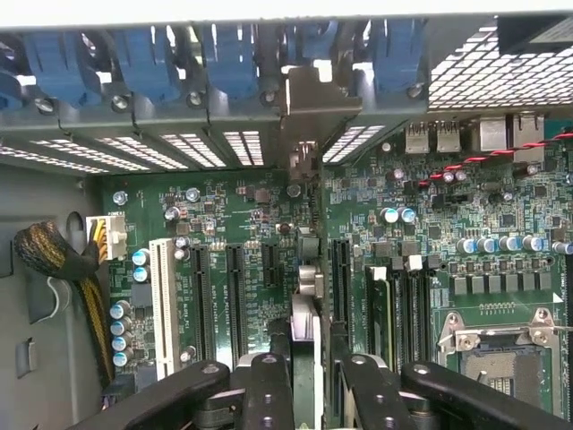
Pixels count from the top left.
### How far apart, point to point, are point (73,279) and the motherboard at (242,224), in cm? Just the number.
8.9

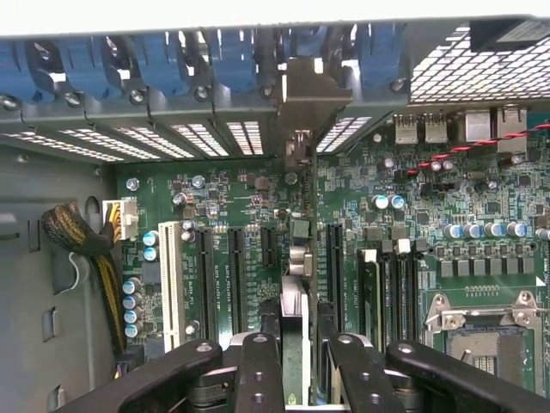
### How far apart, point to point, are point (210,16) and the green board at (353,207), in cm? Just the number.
16.7

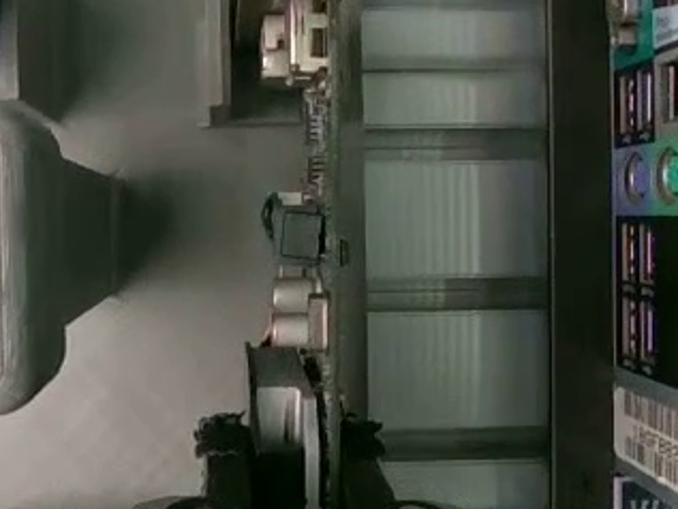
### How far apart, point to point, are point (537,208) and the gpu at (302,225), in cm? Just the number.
9.6

